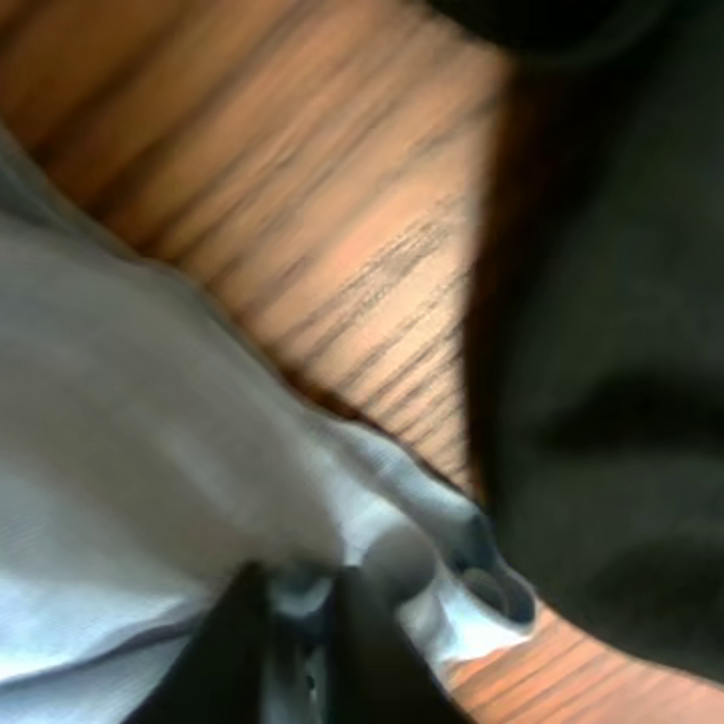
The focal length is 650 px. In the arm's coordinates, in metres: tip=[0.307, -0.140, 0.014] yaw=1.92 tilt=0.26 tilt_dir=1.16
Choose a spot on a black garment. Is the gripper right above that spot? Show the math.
Black garment: at (712, 383)
Where the gripper would land: (287, 555)
Error right in the picture ~ 0.075 m
Error up in the picture ~ 0.018 m
Picture right, in the arm's axes = (cos(yaw), sin(yaw)) = (cos(1.92), sin(1.92)) = (-0.342, 0.940)
Picture up, in the arm's axes = (-sin(yaw), cos(yaw)) = (-0.940, -0.342)
Move = error right * picture right + error up * picture up = 0.075 * (-0.342, 0.940) + 0.018 * (-0.940, -0.342) = (-0.043, 0.064) m
New position = tip + move = (0.307, -0.140) + (-0.043, 0.064) = (0.264, -0.076) m
Distance to move = sqrt((-0.043)**2 + 0.064**2) = 0.077 m
Lined up (within 0.02 m)? 0.077 >= 0.02, so no
